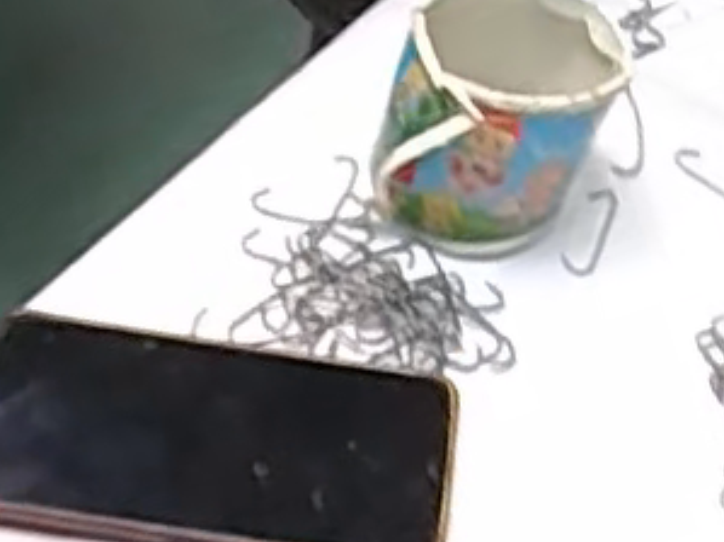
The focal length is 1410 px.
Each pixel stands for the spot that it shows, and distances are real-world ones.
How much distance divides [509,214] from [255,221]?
10.1cm

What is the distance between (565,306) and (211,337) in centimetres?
13.7

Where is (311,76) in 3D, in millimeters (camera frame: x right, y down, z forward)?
(-22, -86, 615)

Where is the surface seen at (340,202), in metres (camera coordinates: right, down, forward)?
(-0.009, -0.028, 0.568)

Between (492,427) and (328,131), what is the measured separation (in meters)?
0.153

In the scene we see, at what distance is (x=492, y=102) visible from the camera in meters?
0.510

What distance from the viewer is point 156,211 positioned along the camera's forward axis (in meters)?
0.565

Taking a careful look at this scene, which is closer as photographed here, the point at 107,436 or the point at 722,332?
the point at 107,436

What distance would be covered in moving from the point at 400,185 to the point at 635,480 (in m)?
0.139

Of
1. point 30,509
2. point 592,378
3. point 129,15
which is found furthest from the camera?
point 129,15

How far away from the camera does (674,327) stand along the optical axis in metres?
0.542

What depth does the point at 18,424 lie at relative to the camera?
19.09 inches

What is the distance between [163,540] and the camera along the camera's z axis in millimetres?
473

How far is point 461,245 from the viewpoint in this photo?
55.4cm

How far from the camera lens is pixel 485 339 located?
537 mm

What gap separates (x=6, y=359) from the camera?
497mm

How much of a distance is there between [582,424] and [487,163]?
102 mm

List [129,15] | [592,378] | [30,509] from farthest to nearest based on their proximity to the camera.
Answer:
[129,15] > [592,378] > [30,509]

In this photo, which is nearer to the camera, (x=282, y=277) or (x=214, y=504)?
(x=214, y=504)

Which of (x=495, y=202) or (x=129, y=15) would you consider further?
(x=129, y=15)

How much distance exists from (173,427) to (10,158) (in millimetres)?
1283

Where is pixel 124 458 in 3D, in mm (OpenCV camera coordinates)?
(-81, 64, 482)

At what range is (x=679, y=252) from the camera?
565 mm
